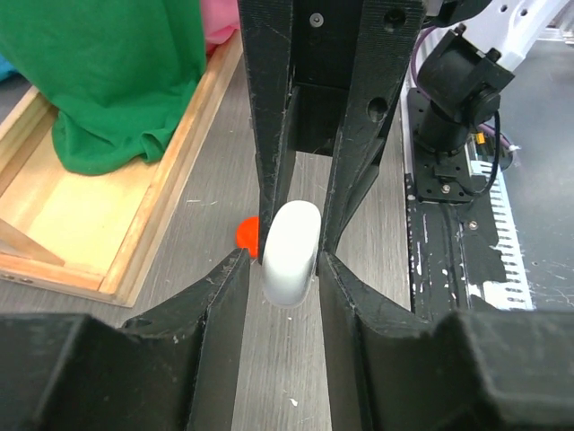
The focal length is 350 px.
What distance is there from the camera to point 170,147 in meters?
0.42

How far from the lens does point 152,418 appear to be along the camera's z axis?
0.05 meters

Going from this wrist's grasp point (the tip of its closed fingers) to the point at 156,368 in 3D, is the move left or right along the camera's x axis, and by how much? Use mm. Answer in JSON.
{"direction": "left", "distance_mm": 17}

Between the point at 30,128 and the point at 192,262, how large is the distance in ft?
0.96

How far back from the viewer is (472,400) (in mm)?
34

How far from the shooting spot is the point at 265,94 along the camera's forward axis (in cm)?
14.8

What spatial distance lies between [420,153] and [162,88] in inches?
14.31

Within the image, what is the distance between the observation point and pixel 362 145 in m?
0.15

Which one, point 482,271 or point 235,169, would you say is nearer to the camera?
point 482,271

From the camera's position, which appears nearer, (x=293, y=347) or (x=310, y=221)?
(x=310, y=221)

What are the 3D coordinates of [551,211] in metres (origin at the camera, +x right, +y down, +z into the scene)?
(0.328, -0.007, 0.432)

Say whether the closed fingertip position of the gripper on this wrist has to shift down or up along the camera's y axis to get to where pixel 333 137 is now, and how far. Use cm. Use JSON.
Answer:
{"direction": "up", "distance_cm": 6.1}

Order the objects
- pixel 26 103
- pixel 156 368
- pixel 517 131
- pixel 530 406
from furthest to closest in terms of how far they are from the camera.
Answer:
pixel 517 131 → pixel 26 103 → pixel 156 368 → pixel 530 406

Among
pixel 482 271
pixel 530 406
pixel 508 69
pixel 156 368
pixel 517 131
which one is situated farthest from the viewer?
pixel 517 131

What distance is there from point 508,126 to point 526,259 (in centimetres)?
21.3

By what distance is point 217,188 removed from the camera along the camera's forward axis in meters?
0.45

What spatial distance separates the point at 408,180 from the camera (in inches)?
18.01

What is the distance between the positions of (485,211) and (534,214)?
0.06 meters

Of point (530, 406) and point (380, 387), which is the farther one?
point (380, 387)

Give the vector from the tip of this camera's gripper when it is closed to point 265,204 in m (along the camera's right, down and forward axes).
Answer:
(-0.008, -0.023, 0.010)

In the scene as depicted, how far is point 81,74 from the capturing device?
435 millimetres

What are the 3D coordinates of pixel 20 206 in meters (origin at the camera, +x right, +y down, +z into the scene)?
(-0.331, -0.012, 0.430)

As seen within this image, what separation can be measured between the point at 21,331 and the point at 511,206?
50.7 centimetres

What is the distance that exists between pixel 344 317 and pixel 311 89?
4.83 inches

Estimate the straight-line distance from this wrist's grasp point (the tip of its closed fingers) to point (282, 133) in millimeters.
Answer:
53

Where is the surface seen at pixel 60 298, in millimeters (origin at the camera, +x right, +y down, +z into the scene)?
(-247, 89, 379)

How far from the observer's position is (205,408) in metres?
0.07
